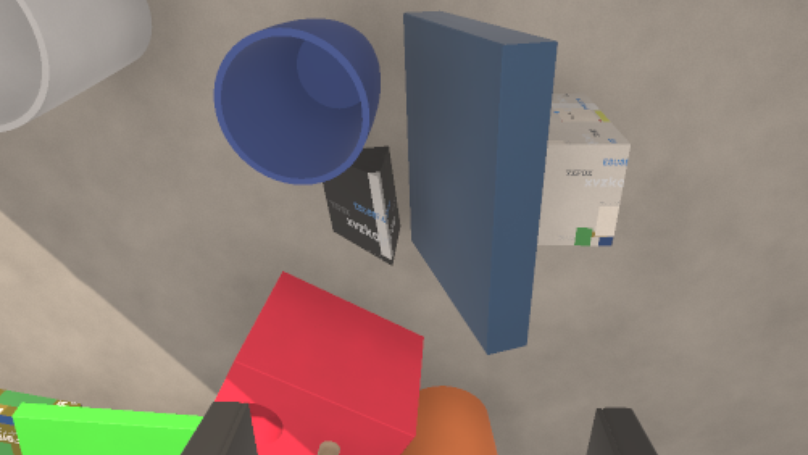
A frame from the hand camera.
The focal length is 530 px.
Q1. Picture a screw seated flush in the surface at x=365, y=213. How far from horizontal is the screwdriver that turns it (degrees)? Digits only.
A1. 42

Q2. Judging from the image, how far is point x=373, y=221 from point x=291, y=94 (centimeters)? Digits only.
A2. 7

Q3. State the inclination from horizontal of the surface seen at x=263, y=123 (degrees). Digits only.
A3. 87

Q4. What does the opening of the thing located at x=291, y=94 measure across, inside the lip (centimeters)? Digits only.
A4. 5

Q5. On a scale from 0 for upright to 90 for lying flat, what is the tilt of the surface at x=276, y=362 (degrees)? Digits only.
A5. 0

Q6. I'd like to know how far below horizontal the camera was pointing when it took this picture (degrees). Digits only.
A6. 63

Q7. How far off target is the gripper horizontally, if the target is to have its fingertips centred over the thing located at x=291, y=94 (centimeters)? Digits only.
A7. 8

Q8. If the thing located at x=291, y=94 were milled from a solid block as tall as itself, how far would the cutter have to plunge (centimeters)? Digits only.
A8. 8

